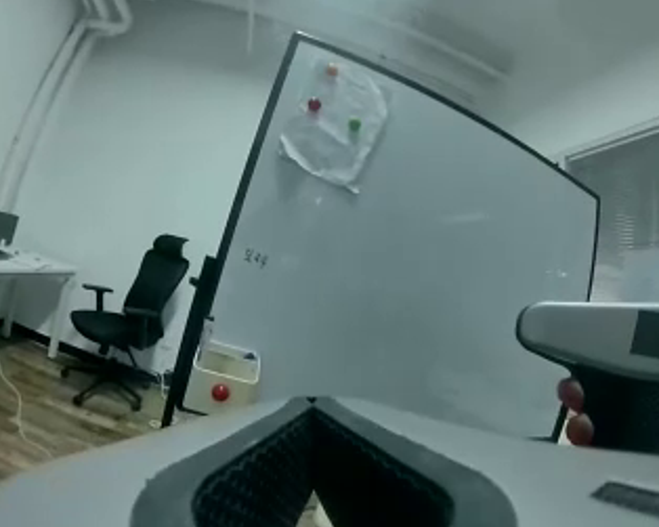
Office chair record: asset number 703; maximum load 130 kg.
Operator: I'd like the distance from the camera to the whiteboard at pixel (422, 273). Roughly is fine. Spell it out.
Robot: seventy-four centimetres
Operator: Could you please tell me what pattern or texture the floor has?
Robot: Wood-plank grain
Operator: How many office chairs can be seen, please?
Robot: One
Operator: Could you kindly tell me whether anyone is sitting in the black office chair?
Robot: No, it's empty
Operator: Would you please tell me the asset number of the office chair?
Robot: The office chair's asset number is 703.
